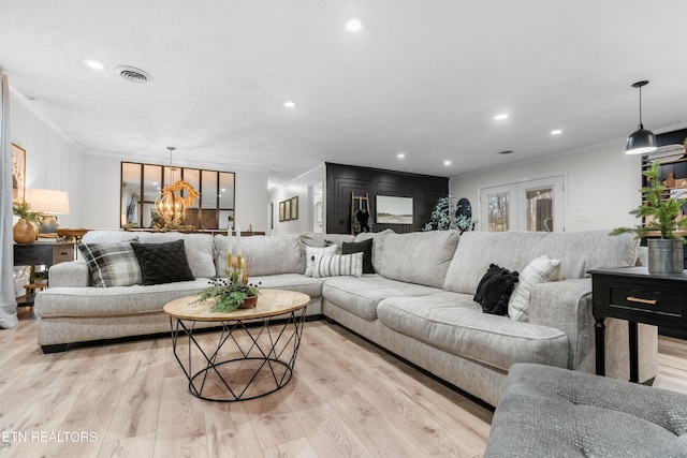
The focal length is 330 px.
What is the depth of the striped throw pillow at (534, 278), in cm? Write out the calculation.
Edges: (557, 259), (510, 318)
Physical size ≈ 41.7 cm
Size in the image = √((557 - 510)² + (318 - 259)²) = 75 px
Distance = focal length · physical size / size in the image = 330 · 41.7 / 75 = 183.5 cm
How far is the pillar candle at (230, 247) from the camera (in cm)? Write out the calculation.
Edges: (230, 226), (229, 274)
Physical size ≈ 28.4 cm
Size in the image = √((230 - 229)² + (274 - 226)²) = 48 px
Distance = focal length · physical size / size in the image = 330 · 28.4 / 48 = 195.2 cm
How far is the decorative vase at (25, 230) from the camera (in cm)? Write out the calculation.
Edges: (25, 218), (25, 243)
Physical size ≈ 25.7 cm
Size in the image = 243 - 218 = 25 px
Distance = focal length · physical size / size in the image = 330 · 25.7 / 25 = 339.2 cm
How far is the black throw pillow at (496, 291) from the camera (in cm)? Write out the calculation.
Edges: (505, 269), (489, 314)
Physical size ≈ 27.9 cm
Size in the image = √((505 - 489)² + (314 - 269)²) = 48 px
Distance = focal length · physical size / size in the image = 330 · 27.9 / 48 = 191.8 cm
